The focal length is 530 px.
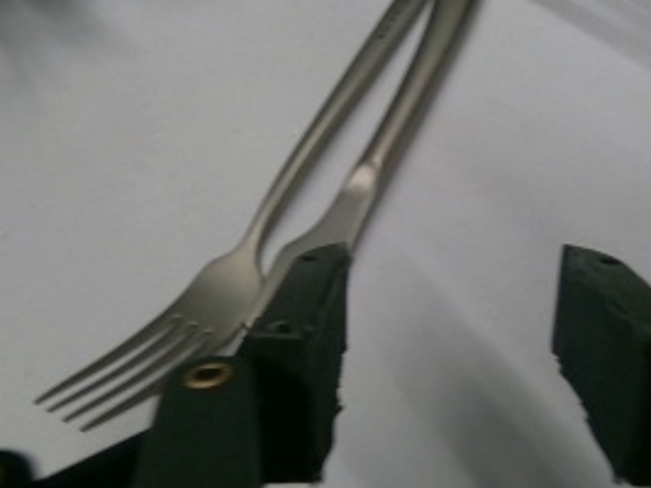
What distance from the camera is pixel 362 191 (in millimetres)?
164

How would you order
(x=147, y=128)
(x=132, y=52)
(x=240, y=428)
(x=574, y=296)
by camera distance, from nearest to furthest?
(x=240, y=428) → (x=574, y=296) → (x=147, y=128) → (x=132, y=52)

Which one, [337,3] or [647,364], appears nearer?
[647,364]

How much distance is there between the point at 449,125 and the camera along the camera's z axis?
16.9 centimetres

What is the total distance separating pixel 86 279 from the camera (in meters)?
0.180

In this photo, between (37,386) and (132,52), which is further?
(132,52)

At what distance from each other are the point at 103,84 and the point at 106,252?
0.284 ft

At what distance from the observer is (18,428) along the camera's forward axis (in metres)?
0.159

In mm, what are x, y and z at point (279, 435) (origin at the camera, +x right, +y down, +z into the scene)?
(-6, 26, 74)

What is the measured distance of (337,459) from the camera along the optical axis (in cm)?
12.8

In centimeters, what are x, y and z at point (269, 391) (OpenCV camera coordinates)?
(-0.7, 2.0, 7.3)

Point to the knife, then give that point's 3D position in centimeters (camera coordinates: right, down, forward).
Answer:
(420,86), at (3.2, -5.3, 17.7)

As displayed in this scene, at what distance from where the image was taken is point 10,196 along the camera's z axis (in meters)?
0.211

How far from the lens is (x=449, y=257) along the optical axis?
0.479ft

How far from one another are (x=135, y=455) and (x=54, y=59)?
23.2 cm

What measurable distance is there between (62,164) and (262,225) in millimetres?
93

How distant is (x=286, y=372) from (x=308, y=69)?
0.153 m

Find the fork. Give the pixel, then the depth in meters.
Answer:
[235,281], 0.160 meters

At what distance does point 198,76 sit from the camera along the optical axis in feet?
0.714
